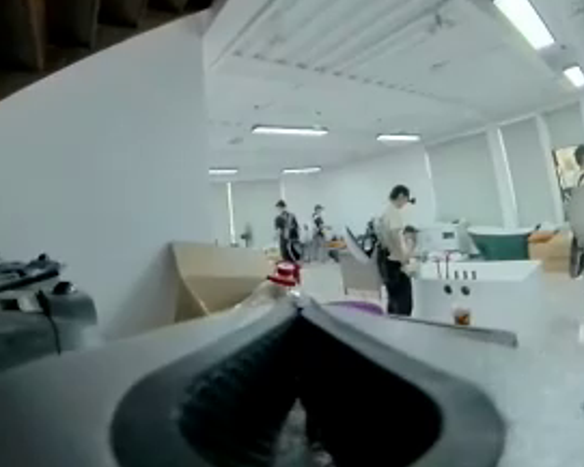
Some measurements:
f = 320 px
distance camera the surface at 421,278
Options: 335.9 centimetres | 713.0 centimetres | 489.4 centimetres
335.9 centimetres
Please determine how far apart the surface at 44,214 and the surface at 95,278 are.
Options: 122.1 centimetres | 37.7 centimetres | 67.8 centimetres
37.7 centimetres
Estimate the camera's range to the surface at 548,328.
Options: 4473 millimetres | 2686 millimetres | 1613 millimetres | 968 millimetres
2686 millimetres
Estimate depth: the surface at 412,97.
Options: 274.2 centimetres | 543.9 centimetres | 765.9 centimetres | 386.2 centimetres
386.2 centimetres
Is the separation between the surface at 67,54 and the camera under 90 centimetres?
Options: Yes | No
No
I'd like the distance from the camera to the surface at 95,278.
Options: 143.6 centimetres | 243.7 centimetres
143.6 centimetres
